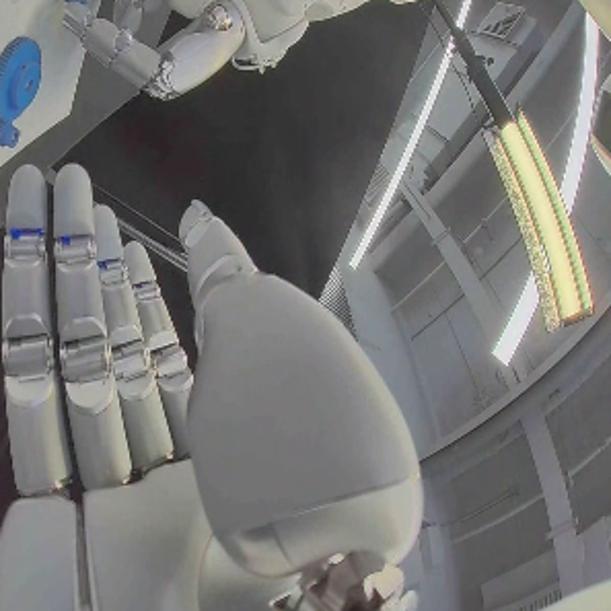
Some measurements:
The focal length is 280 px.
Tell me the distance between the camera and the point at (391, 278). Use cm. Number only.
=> 314
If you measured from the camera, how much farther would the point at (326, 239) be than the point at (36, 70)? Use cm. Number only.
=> 104
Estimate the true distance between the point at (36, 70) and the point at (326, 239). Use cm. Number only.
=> 108
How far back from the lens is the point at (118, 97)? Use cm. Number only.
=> 42
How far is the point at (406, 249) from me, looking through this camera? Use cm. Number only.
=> 310
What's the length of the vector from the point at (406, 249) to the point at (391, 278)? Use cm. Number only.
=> 31
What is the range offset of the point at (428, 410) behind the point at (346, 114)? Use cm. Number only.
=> 149
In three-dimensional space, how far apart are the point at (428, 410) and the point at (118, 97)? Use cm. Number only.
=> 274
